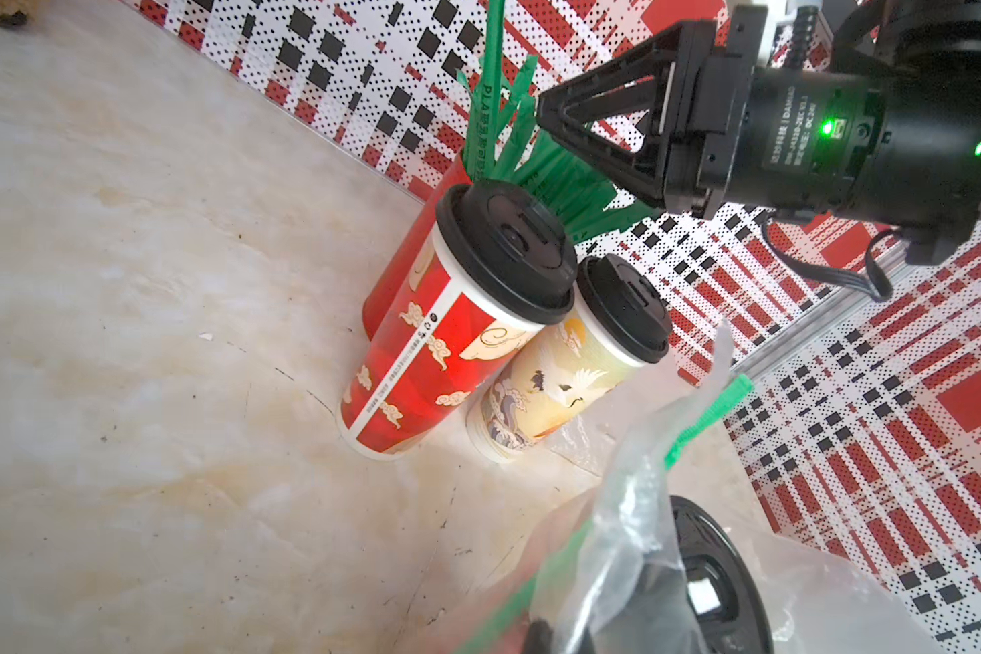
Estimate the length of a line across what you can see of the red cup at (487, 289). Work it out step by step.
Physical size ≈ 17.2 cm
Edges: (409, 447), (533, 198)
Apparent size = sqrt((533 - 409)^2 + (447 - 198)^2) = 278 px
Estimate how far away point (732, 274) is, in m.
0.786
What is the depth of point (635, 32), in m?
0.515
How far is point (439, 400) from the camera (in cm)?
27.7
